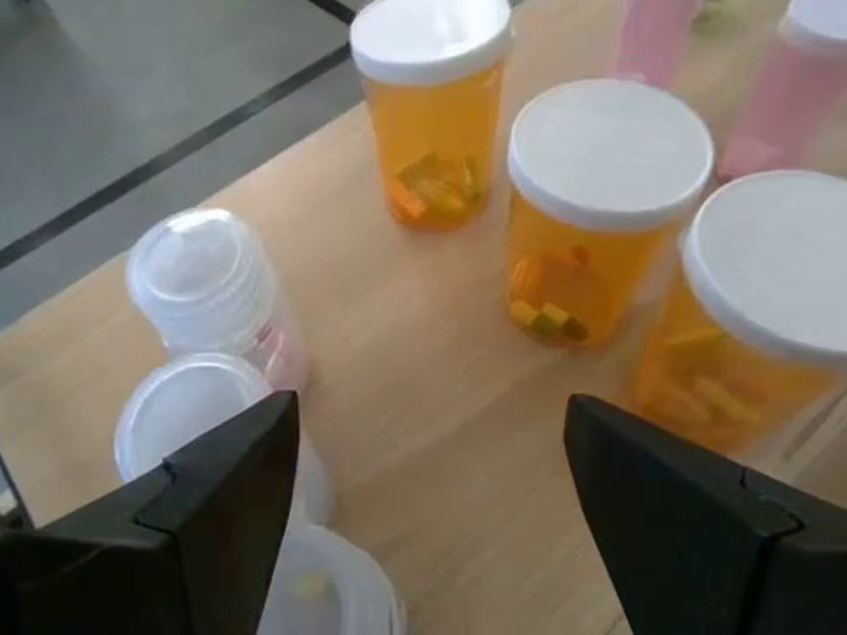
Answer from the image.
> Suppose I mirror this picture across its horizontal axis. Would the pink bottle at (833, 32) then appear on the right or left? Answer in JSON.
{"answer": "right"}
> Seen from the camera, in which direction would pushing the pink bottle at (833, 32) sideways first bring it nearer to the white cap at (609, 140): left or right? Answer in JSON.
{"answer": "left"}
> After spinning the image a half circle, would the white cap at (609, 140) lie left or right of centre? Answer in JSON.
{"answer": "left"}
